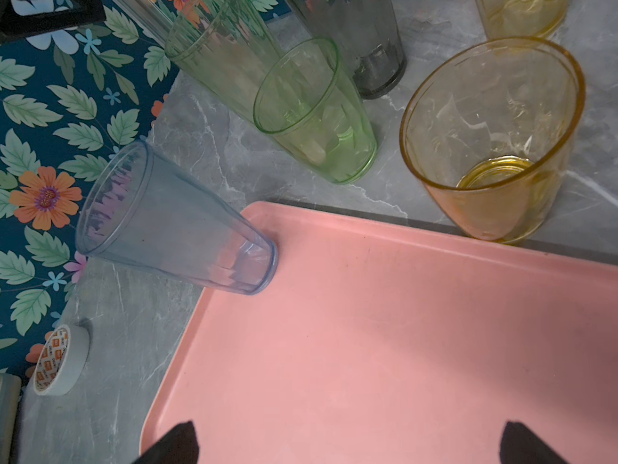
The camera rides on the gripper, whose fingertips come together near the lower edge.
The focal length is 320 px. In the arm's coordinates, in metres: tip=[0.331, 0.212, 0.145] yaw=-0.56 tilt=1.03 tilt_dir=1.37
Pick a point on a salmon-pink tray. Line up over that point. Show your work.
Salmon-pink tray: at (348, 384)
Going straight down, the gripper lands at: (449, 433)
Error right in the picture ≈ -0.069 m
Error up in the picture ≈ 0.030 m
Picture right, in the arm's axes = (cos(yaw), sin(yaw)) = (cos(-0.56), sin(-0.56)) = (0.847, -0.531)
Picture up, in the arm's axes = (-sin(yaw), cos(yaw)) = (0.531, 0.847)
Move = error right × picture right + error up × picture up = -0.069 × (0.847, -0.531) + 0.030 × (0.531, 0.847) = (-0.043, 0.062) m
New position = tip + move = (0.331, 0.212) + (-0.043, 0.062) = (0.288, 0.274) m
Length of the move = √((-0.043)² + 0.062²) = 0.075 m
Already lined up (within 0.02 m)? 0.075 ≥ 0.02, so no
